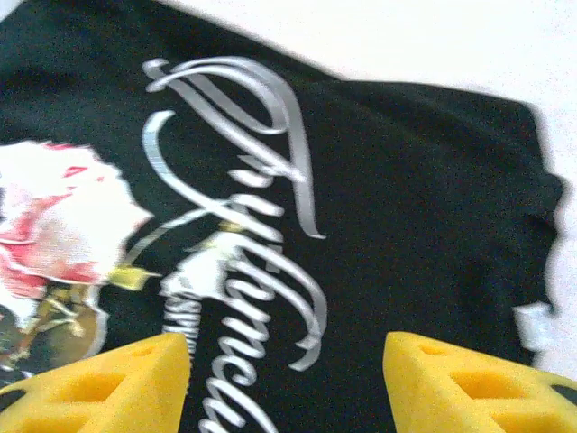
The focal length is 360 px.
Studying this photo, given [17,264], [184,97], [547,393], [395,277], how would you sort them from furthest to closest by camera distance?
[395,277]
[184,97]
[17,264]
[547,393]

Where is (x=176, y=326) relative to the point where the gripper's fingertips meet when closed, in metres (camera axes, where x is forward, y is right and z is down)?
(0.065, -0.049, 0.013)

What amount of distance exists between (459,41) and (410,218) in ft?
0.428

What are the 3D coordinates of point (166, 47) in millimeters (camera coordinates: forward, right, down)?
(157, -52, -76)

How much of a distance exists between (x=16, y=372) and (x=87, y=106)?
0.109 m

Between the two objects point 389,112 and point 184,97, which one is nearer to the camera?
point 184,97

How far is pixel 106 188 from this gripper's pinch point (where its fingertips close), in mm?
105

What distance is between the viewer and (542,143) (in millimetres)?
276

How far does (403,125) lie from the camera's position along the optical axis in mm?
210

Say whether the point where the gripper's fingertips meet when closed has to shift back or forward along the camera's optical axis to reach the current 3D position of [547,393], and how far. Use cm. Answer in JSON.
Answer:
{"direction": "back", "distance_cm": 3.2}

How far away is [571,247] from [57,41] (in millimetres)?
357

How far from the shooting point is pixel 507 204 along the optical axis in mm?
233

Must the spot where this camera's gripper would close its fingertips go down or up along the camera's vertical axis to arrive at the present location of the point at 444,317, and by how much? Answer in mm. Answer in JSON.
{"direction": "down", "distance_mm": 25}

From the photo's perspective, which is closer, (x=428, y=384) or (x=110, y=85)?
(x=428, y=384)

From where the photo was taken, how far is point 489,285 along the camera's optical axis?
0.221 metres

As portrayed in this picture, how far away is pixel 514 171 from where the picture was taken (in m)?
0.238

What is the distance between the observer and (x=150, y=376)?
0.069 meters

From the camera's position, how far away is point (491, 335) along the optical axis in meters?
0.222

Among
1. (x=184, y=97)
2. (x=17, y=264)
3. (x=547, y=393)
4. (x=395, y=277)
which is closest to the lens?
(x=547, y=393)

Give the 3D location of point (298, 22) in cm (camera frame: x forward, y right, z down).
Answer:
(18.5, 0.8, -10.3)

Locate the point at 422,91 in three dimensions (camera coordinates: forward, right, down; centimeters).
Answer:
(21.9, 8.6, -7.8)

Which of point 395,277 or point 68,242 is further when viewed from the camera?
point 395,277

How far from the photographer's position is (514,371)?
0.223ft

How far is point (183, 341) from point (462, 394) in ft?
0.206

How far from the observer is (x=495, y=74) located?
25.2 cm
